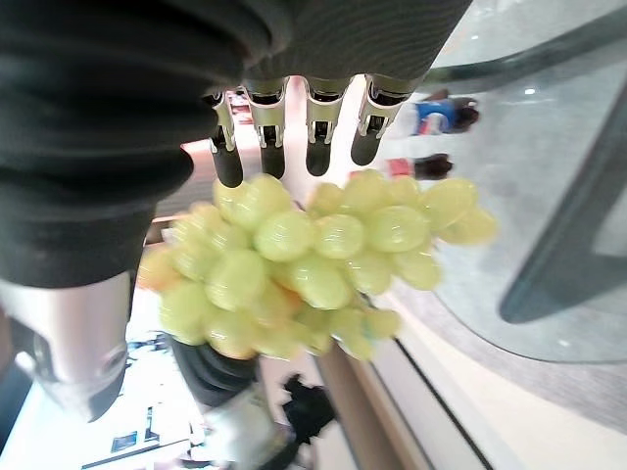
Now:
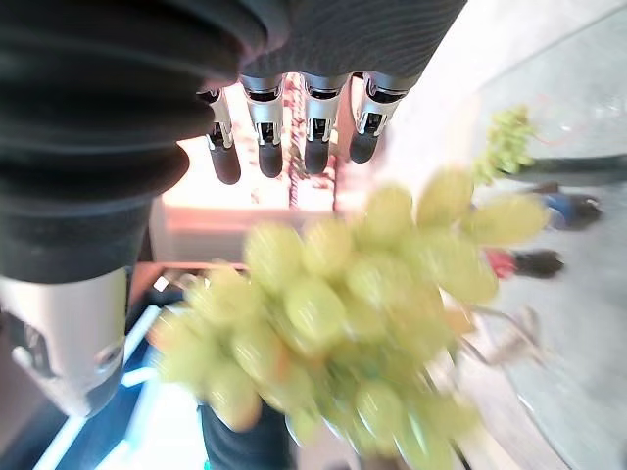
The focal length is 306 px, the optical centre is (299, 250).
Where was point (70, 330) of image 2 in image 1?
on the gripper
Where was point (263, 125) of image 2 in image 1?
on the gripper
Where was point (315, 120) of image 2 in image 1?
on the gripper
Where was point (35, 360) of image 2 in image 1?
on the gripper
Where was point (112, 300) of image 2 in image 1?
on the gripper
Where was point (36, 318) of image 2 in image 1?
on the gripper
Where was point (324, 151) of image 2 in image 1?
on the gripper
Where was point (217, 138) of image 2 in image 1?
on the gripper
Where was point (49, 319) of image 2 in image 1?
on the gripper
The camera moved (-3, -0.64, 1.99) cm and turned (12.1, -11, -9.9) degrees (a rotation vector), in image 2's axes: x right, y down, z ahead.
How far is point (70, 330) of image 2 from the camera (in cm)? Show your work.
Match in image 1: it moves with the camera, so can't triangulate
Depth by eye ~ 7.3 cm
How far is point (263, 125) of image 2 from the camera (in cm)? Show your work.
Match in image 1: it moves with the camera, so can't triangulate
Depth by eye ~ 14.4 cm
